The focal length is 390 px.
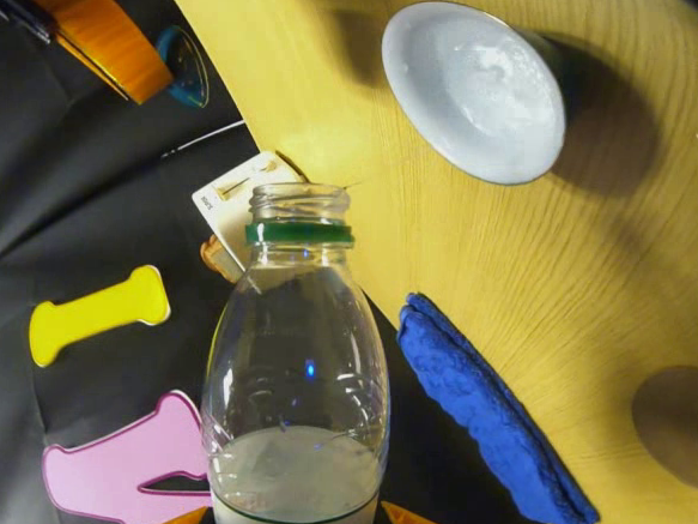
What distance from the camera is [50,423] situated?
0.42 meters

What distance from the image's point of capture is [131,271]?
2.164 feet

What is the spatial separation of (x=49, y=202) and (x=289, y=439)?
95.7 centimetres

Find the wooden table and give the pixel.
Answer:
(678, 257)

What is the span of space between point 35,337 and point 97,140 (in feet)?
1.67

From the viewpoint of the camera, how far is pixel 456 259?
0.865ft

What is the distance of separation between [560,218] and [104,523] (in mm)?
598

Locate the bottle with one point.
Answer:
(295,413)

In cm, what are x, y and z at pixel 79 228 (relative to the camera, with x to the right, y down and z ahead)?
(-63.3, -12.5, 75.7)

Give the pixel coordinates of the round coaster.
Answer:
[696, 428]

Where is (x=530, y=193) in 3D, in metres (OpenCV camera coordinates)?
(0.080, -0.037, 0.153)

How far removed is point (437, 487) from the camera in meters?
0.39

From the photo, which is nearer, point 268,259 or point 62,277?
point 268,259

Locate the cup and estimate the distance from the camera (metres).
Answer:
(474, 91), 0.099 metres

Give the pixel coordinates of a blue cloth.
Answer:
(492, 413)

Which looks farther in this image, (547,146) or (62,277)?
(62,277)

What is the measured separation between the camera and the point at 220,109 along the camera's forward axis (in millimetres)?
829

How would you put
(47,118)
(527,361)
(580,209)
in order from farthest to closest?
(47,118), (527,361), (580,209)

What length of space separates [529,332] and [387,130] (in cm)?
17.0

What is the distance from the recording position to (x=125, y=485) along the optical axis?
0.36 metres

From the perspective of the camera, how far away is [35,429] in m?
0.41

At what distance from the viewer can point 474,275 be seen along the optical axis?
0.830 ft
